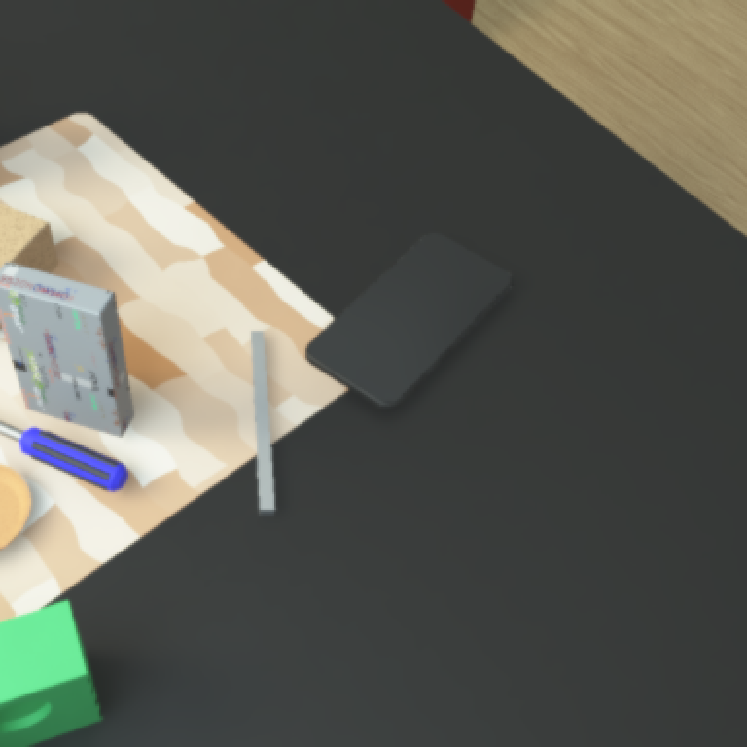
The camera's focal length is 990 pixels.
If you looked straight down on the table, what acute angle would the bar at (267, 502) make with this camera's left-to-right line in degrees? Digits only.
83
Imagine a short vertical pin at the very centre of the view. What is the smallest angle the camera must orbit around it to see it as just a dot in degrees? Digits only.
39
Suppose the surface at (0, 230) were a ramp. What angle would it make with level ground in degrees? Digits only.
0
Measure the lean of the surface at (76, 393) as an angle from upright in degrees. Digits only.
0
